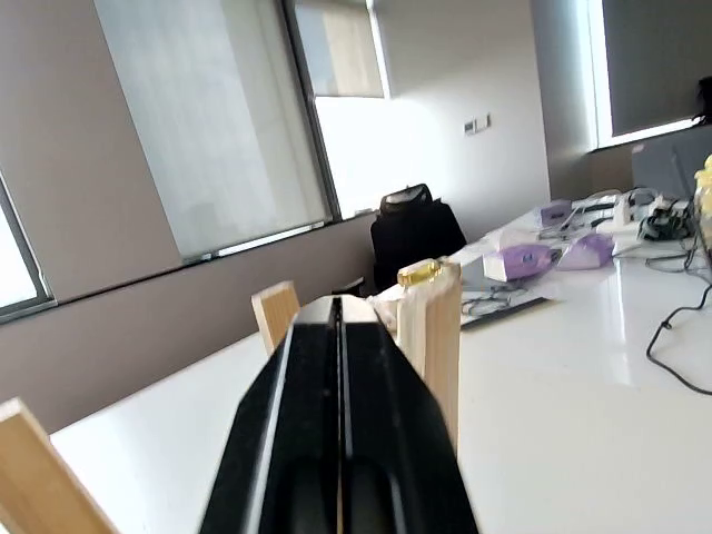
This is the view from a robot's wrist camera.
Compared with the point at [696, 382], the point at [276, 207] is farther from the lens by 4.9 feet.
Seen from the camera, of the point at [505, 455] and the point at [177, 170] the further one is the point at [177, 170].
In the real scene, the point at [696, 382] and the point at [78, 245] are separated by 5.4 feet, point to point.
In this image, the depth of the point at [87, 136] is roughly 4.1 feet.
The photo places the point at [45, 214] at a depth of 3.9 feet.
The camera sees the point at [78, 245] at a depth of 4.1 feet.
The distance of the point at [177, 170] from the point at [505, 455] is about 5.5 feet.
The Euclidean distance from the point at [276, 207] to the point at [87, 136] measures 2.8 feet.
